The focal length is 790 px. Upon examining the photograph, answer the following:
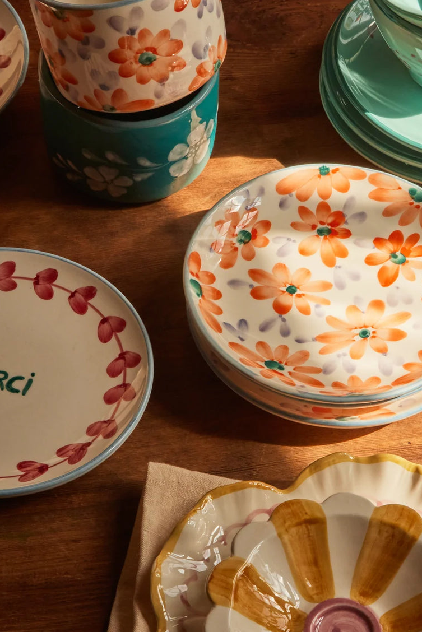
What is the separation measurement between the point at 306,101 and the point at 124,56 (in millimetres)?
292

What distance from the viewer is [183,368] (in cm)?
68

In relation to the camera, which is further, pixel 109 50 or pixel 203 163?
pixel 203 163

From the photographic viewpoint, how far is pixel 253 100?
85 cm

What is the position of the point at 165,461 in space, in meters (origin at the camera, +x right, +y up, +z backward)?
(-0.04, -0.12, -0.64)

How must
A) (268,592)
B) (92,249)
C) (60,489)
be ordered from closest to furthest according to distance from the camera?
(268,592) → (60,489) → (92,249)

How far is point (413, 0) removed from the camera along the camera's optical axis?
2.73 feet

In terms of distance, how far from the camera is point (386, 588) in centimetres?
52

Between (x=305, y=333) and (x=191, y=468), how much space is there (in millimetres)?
154

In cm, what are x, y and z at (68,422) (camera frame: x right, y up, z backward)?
(-11, -8, -63)

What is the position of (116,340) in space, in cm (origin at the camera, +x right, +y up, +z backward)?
(-8, -2, -66)

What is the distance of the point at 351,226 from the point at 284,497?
0.29 meters

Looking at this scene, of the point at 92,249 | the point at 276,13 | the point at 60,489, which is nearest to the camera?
the point at 60,489

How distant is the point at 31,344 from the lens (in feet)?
2.20

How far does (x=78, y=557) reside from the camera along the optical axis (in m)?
0.59

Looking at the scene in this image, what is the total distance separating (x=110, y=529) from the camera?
1.98 ft

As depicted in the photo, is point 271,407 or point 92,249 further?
point 92,249

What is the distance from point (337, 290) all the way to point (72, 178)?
0.88 feet

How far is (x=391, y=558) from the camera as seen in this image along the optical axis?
52 cm

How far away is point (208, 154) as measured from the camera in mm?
773

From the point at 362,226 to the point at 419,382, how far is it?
197 millimetres

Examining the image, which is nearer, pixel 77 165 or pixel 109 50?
pixel 109 50

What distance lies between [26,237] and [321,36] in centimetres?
41
